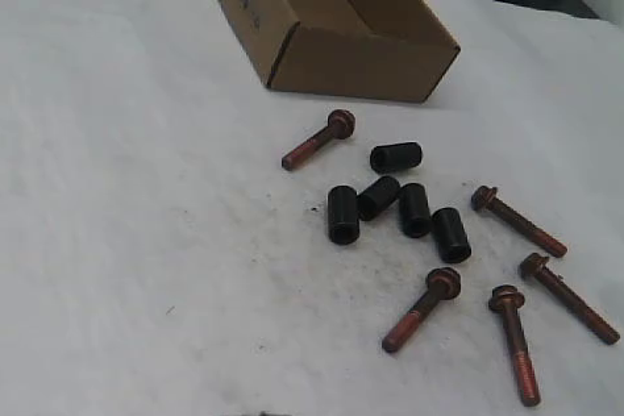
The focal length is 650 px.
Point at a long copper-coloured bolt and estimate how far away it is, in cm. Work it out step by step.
Position in the image: (535, 269)
Endpoints: (524, 259), (619, 334)
Span in pixels = √((619 - 524)² + (334 - 259)²) = 121 px
Actual span ≈ 7.7 cm
Distance from the camera = focal length × actual span / span in pixels = 650 × 7.7 / 121 = 41.4 cm
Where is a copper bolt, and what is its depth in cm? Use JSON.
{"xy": [338, 128], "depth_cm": 42.5}
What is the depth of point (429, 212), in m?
0.394
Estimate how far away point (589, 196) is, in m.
0.507
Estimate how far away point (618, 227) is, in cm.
49.3
